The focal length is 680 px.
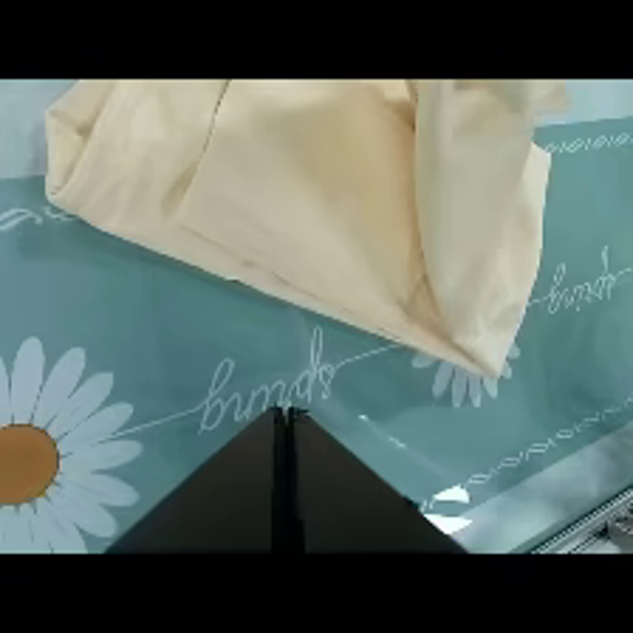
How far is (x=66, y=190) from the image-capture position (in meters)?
0.327

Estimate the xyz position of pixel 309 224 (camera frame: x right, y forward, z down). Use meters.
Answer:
(0.008, 0.400, -0.061)

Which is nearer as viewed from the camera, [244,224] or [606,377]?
[244,224]

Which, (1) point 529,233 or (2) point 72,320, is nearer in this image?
(2) point 72,320

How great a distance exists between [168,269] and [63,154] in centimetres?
7.6

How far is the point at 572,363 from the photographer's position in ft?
1.789

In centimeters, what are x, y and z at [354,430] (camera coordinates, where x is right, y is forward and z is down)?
(3.7, 42.1, 6.4)

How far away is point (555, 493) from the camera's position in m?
0.530

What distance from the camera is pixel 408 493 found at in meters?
0.445

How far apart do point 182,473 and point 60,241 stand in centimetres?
13.3

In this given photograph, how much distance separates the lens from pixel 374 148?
1.399ft

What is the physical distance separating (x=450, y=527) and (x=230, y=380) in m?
0.200

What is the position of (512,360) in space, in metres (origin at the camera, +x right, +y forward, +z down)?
(0.162, 0.505, 0.024)

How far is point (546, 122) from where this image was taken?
0.533m

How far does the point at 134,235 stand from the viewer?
0.345 m

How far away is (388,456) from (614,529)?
0.822 ft

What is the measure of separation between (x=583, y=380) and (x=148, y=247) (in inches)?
14.99

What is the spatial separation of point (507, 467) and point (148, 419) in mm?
282

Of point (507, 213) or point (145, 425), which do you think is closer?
point (145, 425)

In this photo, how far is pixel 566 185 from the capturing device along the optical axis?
545 mm

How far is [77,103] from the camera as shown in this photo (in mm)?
332
